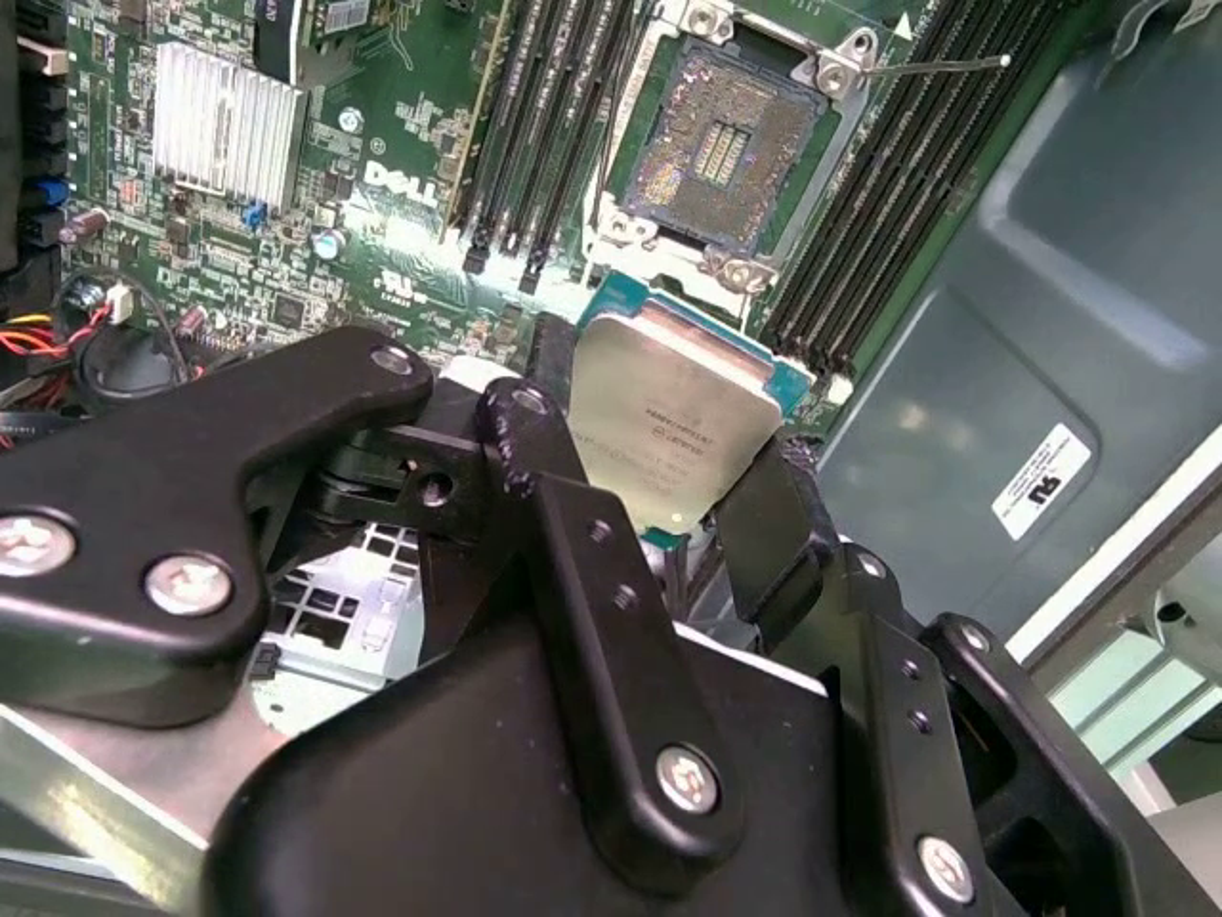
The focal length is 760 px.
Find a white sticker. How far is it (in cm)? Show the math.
Pixel: (1062, 453)
Endpoints: (1005, 524), (1077, 437)
Span in pixels = √((1077 - 1005)² + (524 - 437)²) = 113 px
Physical span ≈ 2.9 cm
Depth = focal length · physical span / span in pixels = 760 · 2.9 / 113 = 19.5 cm
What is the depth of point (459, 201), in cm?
26.4
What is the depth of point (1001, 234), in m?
0.250
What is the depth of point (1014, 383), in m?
0.220
